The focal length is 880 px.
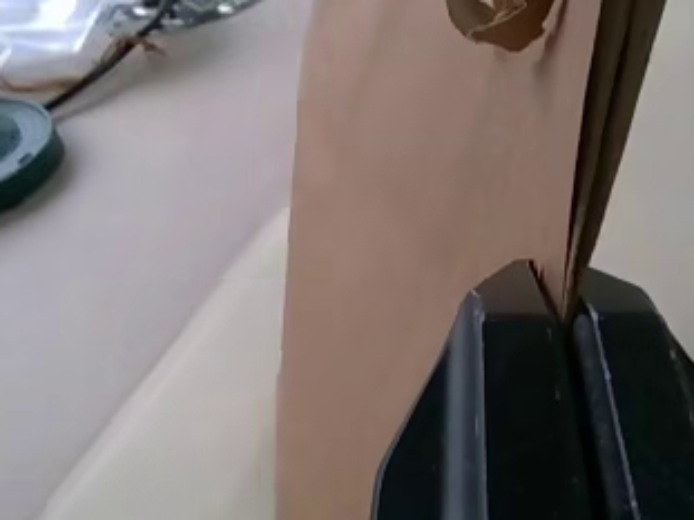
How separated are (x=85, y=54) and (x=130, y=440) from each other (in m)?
0.305

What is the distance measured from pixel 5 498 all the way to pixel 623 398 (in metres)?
0.259

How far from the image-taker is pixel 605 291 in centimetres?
7.8

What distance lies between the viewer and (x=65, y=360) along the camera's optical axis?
336mm

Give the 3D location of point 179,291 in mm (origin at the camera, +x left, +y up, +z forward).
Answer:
(65, -13, 362)

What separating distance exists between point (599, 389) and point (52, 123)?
1.454 feet

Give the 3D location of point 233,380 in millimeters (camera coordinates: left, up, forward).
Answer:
(39, -42, 314)

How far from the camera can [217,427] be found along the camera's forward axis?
0.974ft

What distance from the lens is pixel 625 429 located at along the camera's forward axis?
63mm

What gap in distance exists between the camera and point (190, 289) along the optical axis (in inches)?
14.25

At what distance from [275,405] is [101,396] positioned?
62 mm

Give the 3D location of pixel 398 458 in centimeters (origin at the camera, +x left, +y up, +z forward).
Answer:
(-0.4, -1.5, 6.8)

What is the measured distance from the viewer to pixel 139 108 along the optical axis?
0.512m

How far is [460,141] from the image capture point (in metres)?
0.120

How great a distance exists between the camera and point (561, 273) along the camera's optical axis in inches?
3.17

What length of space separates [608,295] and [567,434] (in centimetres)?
1.8

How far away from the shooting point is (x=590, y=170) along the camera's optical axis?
0.079 m
